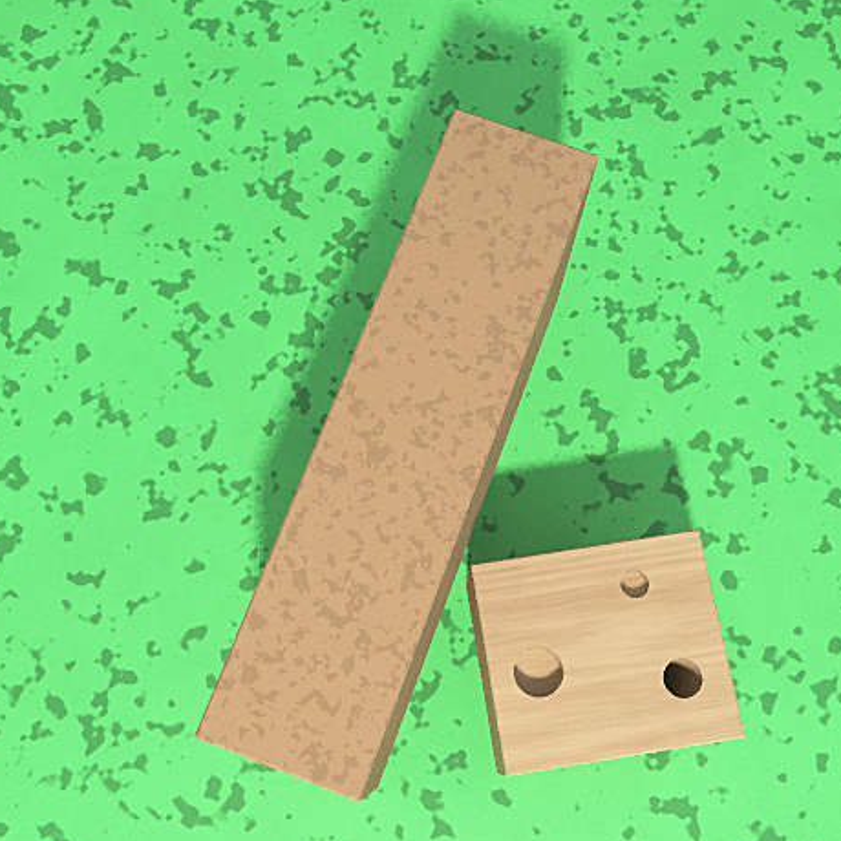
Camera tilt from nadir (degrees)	17
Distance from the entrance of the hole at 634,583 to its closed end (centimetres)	0.5
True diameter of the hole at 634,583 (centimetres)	0.9
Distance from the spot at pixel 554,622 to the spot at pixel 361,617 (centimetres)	8.6
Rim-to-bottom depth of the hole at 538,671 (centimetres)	0.8
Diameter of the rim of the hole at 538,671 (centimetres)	1.6
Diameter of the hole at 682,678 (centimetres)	1.3
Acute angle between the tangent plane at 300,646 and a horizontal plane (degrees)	0
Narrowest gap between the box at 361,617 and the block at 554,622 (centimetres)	0.5
